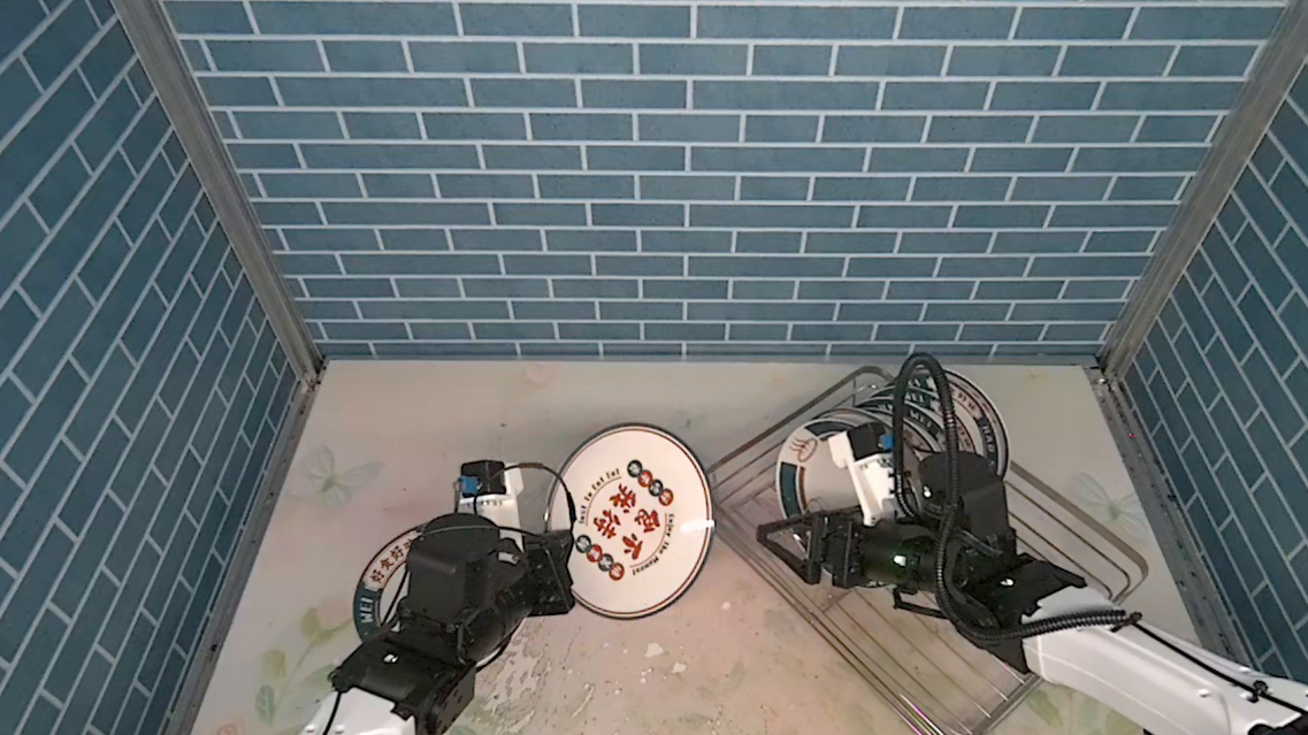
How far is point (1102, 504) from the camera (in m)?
1.090
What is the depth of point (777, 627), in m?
0.970
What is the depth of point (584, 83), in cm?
94.6
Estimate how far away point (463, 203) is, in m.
1.067
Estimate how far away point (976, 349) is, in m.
1.270
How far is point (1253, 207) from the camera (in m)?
0.992
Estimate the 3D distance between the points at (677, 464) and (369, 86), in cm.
54.7
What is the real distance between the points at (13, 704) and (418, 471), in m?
0.490
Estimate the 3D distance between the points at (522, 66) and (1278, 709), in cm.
88.7
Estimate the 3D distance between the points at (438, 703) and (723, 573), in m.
0.471
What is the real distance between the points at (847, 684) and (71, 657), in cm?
75.9
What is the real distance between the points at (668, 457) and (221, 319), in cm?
60.5
